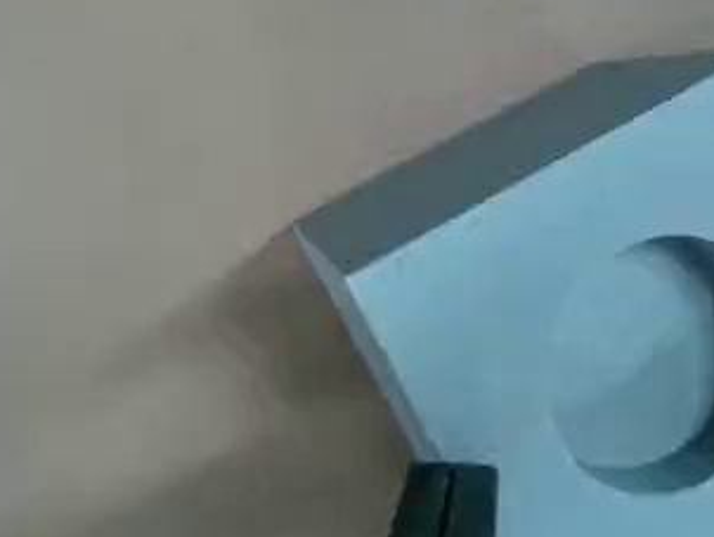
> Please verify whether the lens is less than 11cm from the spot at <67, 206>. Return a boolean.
False
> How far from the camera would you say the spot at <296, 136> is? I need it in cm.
22.2cm
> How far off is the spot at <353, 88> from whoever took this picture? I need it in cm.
22.2cm
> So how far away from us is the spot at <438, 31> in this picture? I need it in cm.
22.2cm
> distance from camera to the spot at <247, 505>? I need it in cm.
23.7cm
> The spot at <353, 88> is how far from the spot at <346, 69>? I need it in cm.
0.5cm
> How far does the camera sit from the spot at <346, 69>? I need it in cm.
22.0cm
